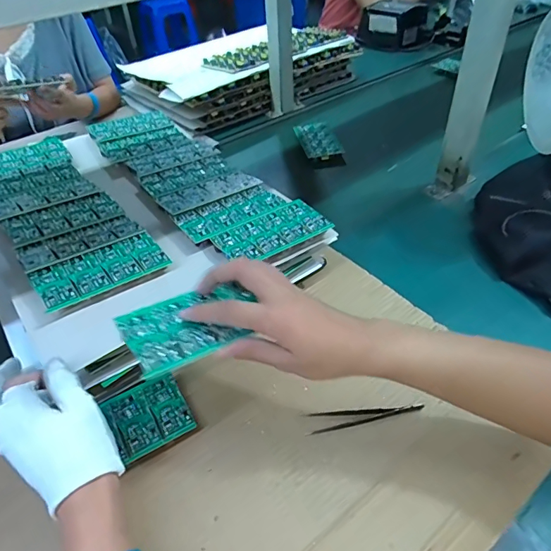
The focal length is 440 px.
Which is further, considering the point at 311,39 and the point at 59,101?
the point at 311,39

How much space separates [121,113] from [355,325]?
95.9 cm

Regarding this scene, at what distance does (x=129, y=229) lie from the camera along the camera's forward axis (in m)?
0.538

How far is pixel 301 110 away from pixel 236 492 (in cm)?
84.0

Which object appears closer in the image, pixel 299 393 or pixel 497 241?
pixel 299 393

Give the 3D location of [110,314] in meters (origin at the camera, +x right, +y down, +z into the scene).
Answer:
(-0.173, 0.041, 0.464)

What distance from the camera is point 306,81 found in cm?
106.4

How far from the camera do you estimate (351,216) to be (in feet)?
2.370

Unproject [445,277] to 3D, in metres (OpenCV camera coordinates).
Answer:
(0.238, 0.003, 0.617)

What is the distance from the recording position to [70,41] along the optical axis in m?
1.005

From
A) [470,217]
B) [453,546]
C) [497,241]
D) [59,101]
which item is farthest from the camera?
[59,101]

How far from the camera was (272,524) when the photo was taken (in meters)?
0.398

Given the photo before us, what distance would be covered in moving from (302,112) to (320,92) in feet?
0.484

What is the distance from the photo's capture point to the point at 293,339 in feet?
1.202

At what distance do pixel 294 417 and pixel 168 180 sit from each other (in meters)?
0.390

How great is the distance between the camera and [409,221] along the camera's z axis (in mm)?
692

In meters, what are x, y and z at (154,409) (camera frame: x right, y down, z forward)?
(-0.125, 0.139, 0.456)

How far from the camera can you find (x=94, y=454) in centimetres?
35.8

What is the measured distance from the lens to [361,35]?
1337 millimetres

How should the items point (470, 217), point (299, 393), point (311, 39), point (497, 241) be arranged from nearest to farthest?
point (299, 393)
point (497, 241)
point (470, 217)
point (311, 39)

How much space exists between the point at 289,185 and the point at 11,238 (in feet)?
1.499

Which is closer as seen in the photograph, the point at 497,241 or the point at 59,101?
the point at 497,241

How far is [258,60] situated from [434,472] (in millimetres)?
890
